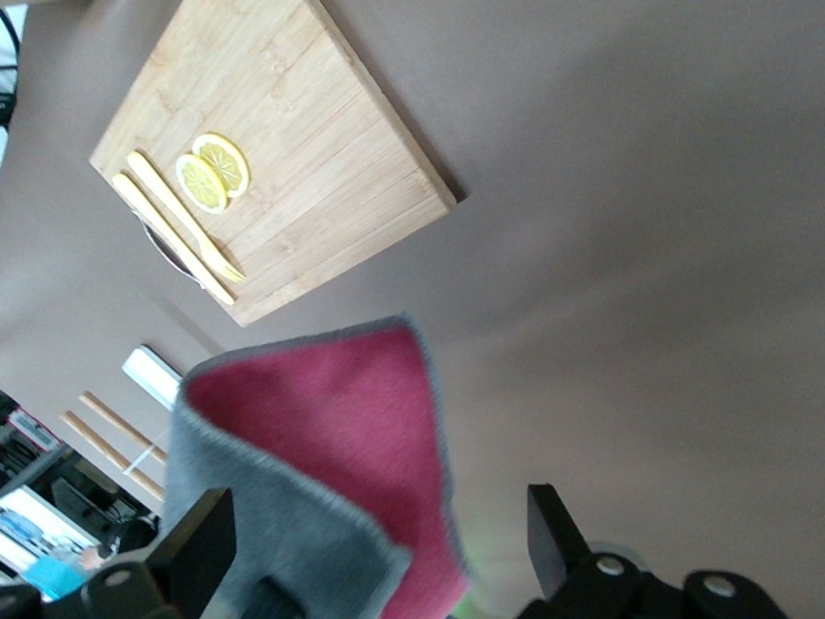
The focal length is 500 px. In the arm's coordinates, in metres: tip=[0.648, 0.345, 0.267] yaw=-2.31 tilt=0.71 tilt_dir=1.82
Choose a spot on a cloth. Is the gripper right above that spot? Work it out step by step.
Cloth: at (342, 405)
Where the gripper would land: (555, 177)
Offset right in the picture ≈ -0.061 m
Offset up in the picture ≈ -0.058 m
Picture right, in the arm's axes = (cos(yaw), sin(yaw)) = (cos(-2.31), sin(-2.31)) = (-0.674, -0.739)
Picture up, in the arm's axes = (-sin(yaw), cos(yaw)) = (0.739, -0.674)
Move = offset right × picture right + offset up × picture up = -0.061 × (-0.674, -0.739) + (-0.058) × (0.739, -0.674) = (-0.002, 0.084) m
Target = tip + move = (0.648, 0.345) + (-0.002, 0.084) = (0.646, 0.429) m
Distance to move = √((-0.002)² + 0.084²) = 0.084 m
Lined up (within 0.02 m)? 0.084 ≥ 0.02, so no
